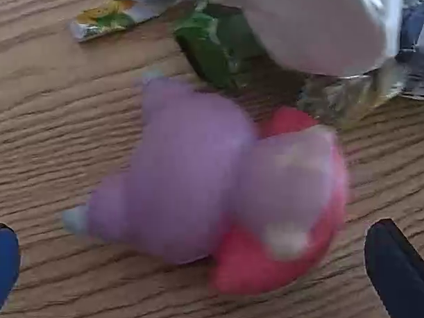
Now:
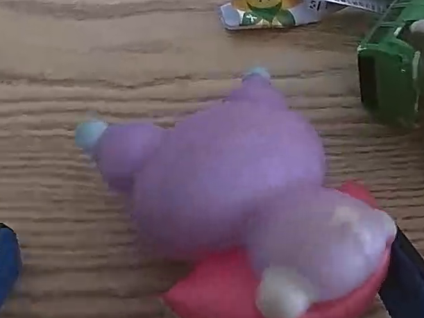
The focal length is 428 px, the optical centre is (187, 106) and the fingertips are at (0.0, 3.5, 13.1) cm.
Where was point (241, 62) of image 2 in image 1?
[95, 66]
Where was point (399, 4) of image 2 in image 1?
out of view
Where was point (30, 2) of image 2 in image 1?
out of view
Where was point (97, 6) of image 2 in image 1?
out of view
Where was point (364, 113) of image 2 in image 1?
[204, 84]
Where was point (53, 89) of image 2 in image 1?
out of view
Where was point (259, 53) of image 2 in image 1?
[111, 55]
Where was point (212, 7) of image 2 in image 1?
[66, 27]
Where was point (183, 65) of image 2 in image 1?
[46, 81]
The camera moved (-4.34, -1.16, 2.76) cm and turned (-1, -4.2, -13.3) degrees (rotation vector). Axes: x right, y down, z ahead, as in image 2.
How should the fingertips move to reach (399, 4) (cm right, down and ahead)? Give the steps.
Match in image 1: out of view, so can't triangulate
Estimated depth ≈ 14.5 cm
Right of the camera ≈ 8.0 cm
Down from the camera ≈ -3.8 cm
Offset = (right, down, depth) - fingertips = (8.0, -3.8, 14.5) - (0.0, 3.5, 13.1) = (8.0, -7.3, 1.4) cm
Would closing now pinch that exact spot? no
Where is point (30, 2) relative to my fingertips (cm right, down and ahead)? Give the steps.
Match in image 1: out of view, so can't triangulate
Estimated depth ≈ 17.8 cm
Right of the camera ≈ -7.0 cm
Down from the camera ≈ -4.6 cm
Offset = (right, down, depth) - fingertips = (-7.0, -4.6, 17.8) - (0.0, 3.5, 13.1) = (-7.0, -8.1, 4.7) cm
Would closing now pinch that exact spot? no
